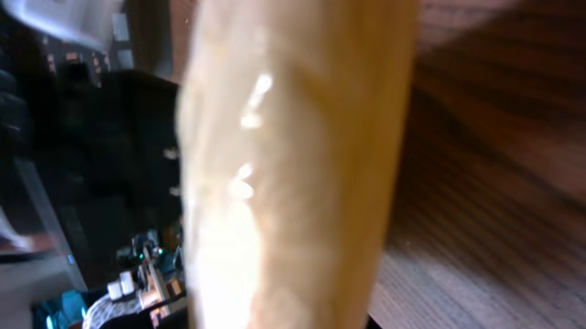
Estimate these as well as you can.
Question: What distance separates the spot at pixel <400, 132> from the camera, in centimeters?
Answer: 11.8 centimeters

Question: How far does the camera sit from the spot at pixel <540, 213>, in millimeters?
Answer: 87 millimeters

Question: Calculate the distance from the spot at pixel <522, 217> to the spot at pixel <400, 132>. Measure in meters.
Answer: 0.048 meters

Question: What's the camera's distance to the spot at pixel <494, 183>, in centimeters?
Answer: 9.6 centimeters

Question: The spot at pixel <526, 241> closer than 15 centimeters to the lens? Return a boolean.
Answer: true

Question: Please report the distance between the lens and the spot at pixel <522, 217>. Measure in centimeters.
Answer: 9.1 centimeters

